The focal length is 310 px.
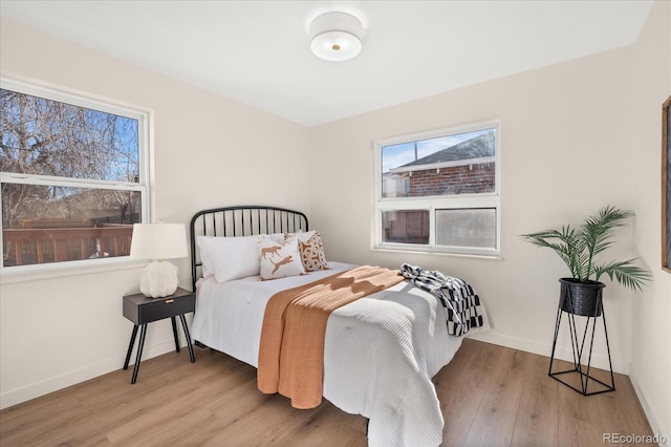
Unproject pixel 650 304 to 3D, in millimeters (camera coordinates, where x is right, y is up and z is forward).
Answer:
(1937, -500, 1908)

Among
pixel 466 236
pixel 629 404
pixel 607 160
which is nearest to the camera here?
pixel 629 404

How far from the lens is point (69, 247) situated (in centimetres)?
229

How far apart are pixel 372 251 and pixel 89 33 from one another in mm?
3114

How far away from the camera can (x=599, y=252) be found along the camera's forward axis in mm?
2389

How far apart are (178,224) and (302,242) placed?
1170 millimetres

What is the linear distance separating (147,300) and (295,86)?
2.25 metres

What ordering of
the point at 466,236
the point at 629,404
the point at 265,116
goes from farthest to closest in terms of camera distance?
the point at 265,116 > the point at 466,236 > the point at 629,404

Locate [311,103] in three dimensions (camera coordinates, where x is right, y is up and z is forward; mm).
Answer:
(-260, 1321, 3416)

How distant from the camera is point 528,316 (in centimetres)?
270

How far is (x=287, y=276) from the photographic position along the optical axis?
9.01 feet

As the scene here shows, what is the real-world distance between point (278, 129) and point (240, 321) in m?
2.42

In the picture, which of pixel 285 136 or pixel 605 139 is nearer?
pixel 605 139

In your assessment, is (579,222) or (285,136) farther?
(285,136)

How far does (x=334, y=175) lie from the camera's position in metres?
4.01

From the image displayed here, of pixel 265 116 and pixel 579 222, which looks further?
pixel 265 116

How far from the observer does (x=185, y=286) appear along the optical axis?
2887mm

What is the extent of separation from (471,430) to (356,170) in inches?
110

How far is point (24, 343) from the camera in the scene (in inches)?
80.2

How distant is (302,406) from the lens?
1755 mm

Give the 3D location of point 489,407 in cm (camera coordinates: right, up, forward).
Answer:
(95, -114, 192)

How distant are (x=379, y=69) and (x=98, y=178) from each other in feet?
8.00

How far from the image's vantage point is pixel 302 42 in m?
2.25
